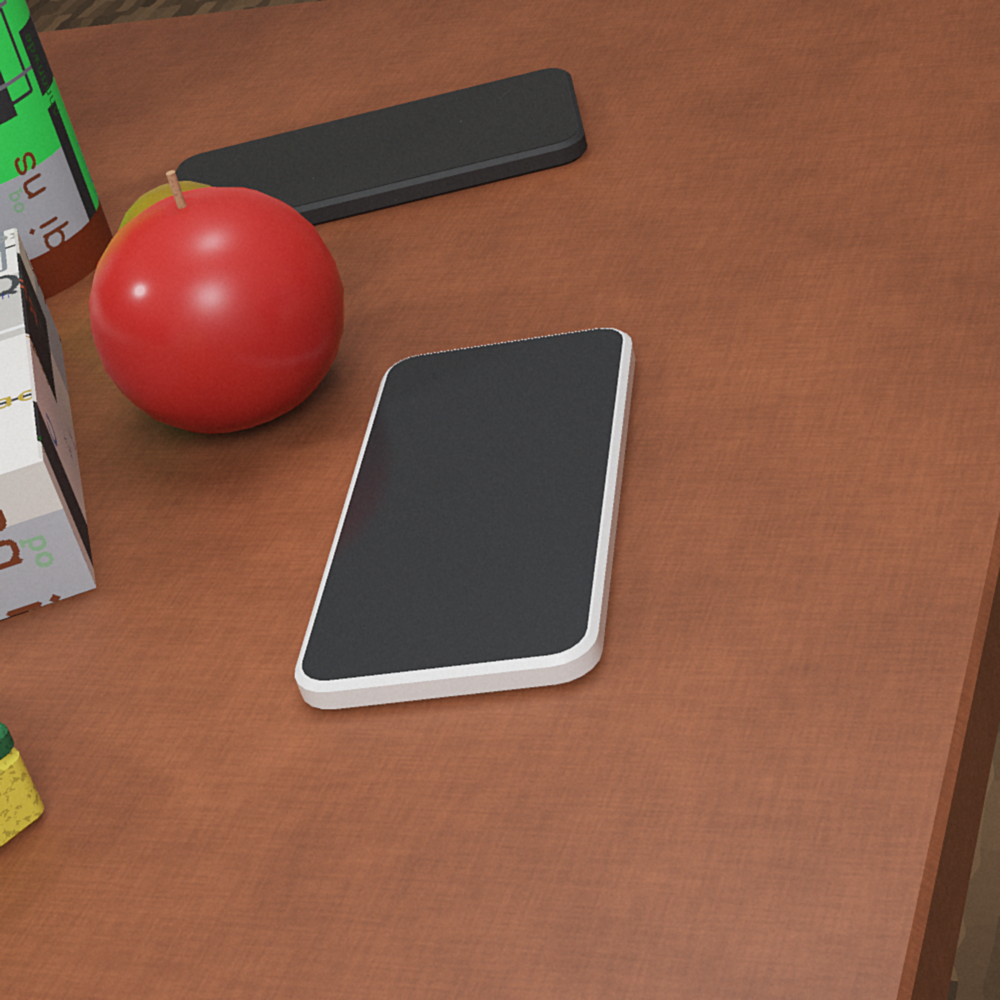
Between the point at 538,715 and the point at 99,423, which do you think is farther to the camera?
the point at 99,423

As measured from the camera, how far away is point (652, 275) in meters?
0.611

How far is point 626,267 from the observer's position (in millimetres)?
619

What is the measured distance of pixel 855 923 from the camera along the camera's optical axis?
38.6cm

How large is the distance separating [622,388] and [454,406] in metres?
0.045

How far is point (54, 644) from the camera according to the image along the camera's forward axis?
1.719ft

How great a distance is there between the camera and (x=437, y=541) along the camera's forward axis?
1.664 ft

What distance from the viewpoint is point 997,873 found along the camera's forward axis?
1.311m

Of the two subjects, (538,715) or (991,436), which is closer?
(538,715)

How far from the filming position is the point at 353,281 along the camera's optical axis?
0.653 metres

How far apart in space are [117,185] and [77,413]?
166 millimetres

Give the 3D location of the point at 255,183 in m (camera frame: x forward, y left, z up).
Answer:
(0.714, 0.083, 0.107)

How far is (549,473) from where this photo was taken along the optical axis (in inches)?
20.49

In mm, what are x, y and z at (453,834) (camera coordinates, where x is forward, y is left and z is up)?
(431, 9, -68)

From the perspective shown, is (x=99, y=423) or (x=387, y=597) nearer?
(x=387, y=597)

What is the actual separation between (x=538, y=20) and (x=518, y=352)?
0.268 meters

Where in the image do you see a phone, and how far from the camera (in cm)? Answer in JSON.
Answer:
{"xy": [476, 525], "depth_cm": 50.9}

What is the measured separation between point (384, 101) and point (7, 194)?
0.514 ft
